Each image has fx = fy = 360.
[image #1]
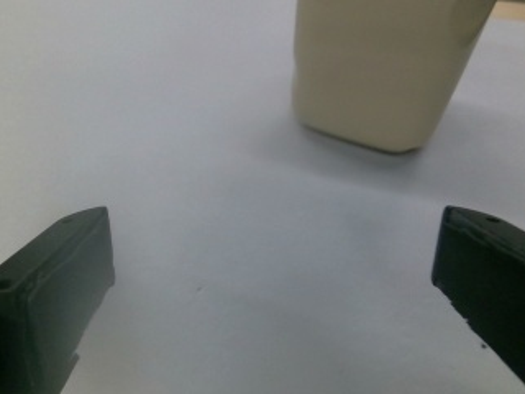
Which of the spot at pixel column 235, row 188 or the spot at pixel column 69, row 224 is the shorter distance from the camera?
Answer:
The spot at pixel column 69, row 224.
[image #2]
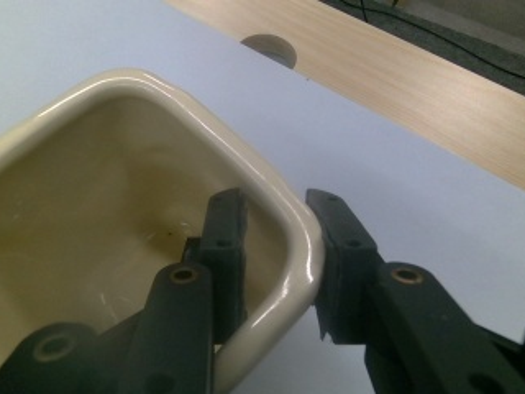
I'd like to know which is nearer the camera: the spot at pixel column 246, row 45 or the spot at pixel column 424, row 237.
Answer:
The spot at pixel column 424, row 237.
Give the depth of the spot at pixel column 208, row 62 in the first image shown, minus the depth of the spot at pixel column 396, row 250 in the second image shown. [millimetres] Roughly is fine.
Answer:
72 millimeters.
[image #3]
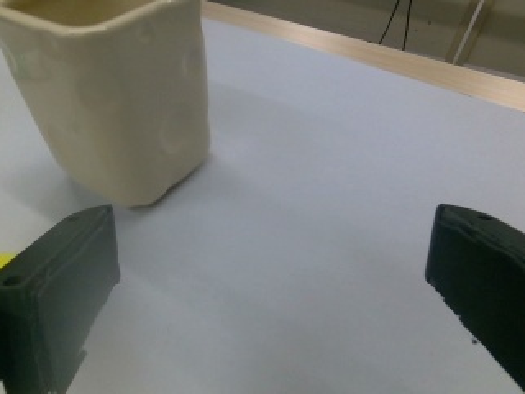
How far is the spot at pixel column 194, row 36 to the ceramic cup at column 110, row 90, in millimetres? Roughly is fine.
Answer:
53 millimeters.
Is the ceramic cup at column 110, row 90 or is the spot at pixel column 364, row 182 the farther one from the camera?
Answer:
The spot at pixel column 364, row 182.
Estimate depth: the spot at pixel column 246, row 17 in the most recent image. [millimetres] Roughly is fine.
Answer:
476 millimeters.
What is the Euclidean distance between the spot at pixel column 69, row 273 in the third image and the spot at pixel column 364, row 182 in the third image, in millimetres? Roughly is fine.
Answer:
195 millimeters.
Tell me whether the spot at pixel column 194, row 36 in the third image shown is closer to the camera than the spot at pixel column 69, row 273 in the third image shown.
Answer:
No.
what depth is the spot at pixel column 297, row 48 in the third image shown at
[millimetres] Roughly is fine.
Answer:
364 millimeters.
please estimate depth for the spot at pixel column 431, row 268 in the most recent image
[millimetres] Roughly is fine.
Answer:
96 millimeters.
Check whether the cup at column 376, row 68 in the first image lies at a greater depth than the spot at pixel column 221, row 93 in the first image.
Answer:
No.
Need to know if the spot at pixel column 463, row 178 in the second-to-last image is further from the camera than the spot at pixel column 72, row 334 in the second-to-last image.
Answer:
Yes.
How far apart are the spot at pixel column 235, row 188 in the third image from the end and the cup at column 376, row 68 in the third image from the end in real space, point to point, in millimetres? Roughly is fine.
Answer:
88 millimeters.
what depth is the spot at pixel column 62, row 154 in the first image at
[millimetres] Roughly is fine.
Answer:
204 millimeters.
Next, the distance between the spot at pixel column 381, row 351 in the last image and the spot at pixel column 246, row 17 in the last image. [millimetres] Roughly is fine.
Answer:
449 millimeters.
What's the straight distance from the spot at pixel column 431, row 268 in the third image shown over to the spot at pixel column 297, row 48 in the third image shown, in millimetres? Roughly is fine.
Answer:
318 millimeters.
